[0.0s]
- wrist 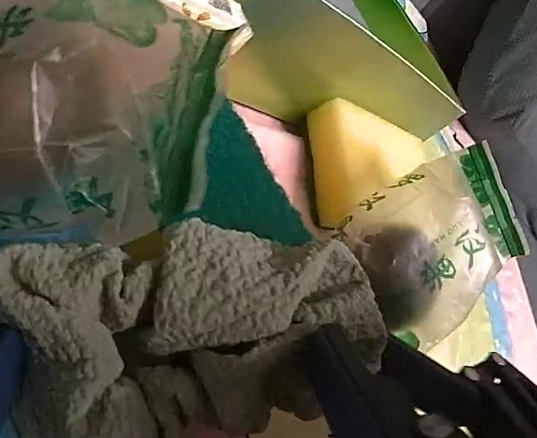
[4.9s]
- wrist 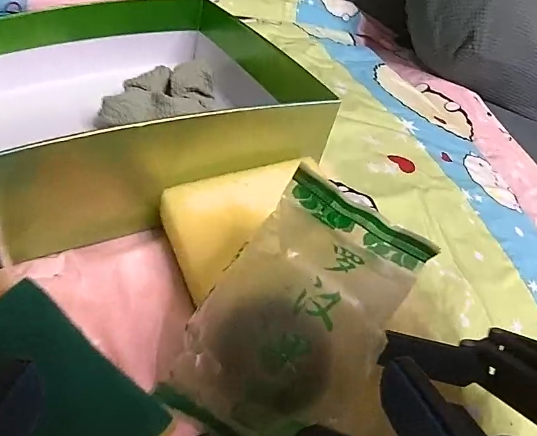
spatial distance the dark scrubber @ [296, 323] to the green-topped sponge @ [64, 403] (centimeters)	8.9
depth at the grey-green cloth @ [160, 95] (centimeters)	25.6
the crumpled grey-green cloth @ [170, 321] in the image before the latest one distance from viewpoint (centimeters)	10.8
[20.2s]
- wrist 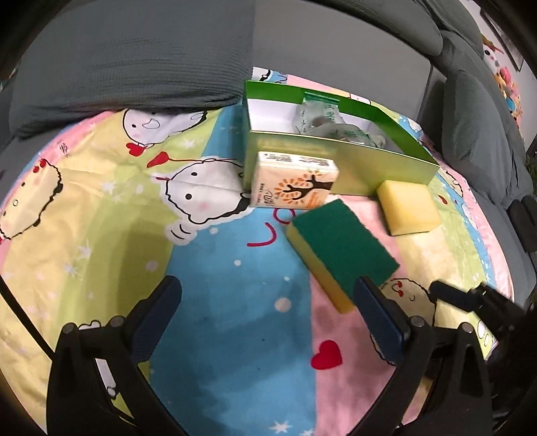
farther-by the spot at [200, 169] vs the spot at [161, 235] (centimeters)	6.1
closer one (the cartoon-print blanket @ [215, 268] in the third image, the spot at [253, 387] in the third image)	spot at [253, 387] in the third image
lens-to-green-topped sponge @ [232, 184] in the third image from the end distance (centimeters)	16.1
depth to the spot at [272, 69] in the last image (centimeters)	43.9
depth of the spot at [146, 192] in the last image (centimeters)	19.0
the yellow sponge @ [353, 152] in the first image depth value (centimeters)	23.3
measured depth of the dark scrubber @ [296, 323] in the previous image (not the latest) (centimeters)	13.0
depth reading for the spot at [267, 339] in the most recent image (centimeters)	13.0
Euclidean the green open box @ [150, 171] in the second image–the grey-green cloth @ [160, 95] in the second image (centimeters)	9.3
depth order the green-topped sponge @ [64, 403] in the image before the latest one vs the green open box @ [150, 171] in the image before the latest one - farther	green open box
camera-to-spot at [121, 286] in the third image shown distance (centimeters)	13.2
